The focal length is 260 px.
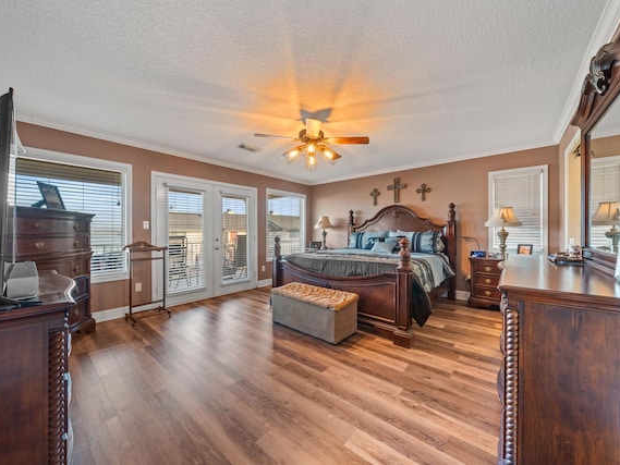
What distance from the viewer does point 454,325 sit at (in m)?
3.05

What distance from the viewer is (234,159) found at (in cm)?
447

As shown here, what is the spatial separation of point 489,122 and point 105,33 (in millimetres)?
3604

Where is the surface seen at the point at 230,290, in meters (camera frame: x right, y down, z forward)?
(-1.43, 1.05, 4.78)

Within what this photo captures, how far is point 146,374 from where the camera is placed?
2128mm

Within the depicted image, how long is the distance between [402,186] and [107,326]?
16.1 ft

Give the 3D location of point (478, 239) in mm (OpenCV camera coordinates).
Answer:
(2704, 104, 4061)

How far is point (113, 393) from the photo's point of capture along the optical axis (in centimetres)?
189

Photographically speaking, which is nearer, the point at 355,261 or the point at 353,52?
the point at 353,52

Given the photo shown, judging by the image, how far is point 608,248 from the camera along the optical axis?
1351mm

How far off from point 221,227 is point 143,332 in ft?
6.80

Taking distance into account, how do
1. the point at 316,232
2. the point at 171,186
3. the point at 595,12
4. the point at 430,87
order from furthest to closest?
the point at 316,232, the point at 171,186, the point at 430,87, the point at 595,12

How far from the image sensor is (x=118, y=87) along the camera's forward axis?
2.32 meters

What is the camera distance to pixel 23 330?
793 mm

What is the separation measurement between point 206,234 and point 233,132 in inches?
74.5

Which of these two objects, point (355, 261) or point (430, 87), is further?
point (355, 261)

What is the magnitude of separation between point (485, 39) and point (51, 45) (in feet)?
9.51

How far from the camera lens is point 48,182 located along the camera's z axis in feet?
10.2

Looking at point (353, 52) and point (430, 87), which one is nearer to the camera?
point (353, 52)

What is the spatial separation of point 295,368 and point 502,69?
2897 mm

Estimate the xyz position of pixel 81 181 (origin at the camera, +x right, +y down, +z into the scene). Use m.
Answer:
(-2.83, -0.64, 3.32)

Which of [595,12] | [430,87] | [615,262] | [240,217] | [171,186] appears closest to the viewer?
[615,262]

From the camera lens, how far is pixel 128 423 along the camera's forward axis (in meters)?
1.60
